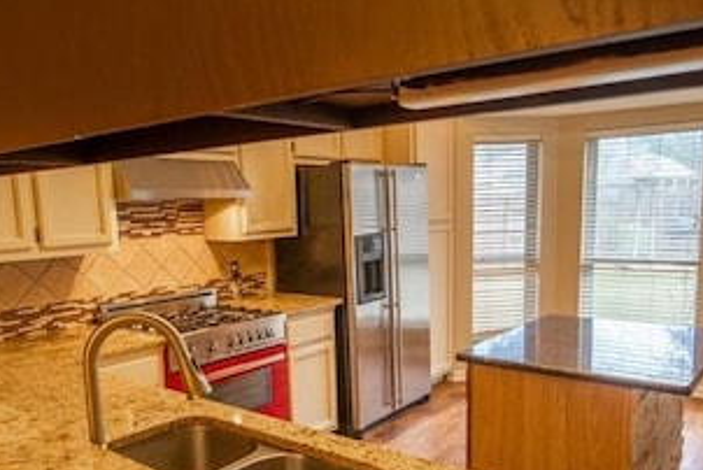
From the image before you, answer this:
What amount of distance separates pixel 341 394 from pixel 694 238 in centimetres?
292

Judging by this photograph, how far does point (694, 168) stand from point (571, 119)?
38.7 inches

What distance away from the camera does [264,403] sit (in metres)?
3.07

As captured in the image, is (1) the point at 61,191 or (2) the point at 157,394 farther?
(1) the point at 61,191

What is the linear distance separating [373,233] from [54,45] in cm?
300

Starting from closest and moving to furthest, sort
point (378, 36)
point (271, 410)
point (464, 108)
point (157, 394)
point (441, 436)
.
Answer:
1. point (378, 36)
2. point (464, 108)
3. point (157, 394)
4. point (271, 410)
5. point (441, 436)

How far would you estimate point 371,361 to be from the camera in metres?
3.78

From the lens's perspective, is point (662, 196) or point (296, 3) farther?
point (662, 196)

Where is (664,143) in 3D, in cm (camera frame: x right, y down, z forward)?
(236, -67, 454)

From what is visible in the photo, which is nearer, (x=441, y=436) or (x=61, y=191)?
(x=61, y=191)

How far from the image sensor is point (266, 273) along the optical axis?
12.7 ft

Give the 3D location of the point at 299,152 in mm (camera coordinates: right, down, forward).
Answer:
(-325, -499, 3775)

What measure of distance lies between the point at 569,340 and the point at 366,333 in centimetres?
146

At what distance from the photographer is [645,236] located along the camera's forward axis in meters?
4.67

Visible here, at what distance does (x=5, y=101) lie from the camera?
98cm

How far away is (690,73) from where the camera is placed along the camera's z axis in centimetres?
65

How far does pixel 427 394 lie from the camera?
169 inches

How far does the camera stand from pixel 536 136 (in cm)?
492

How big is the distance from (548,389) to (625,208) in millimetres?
3011

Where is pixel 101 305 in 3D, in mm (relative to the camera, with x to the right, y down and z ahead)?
(-1279, 375, 3029)

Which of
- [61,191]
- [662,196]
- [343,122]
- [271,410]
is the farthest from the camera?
[662,196]

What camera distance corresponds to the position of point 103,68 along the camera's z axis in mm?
783

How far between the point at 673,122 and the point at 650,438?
3038 mm
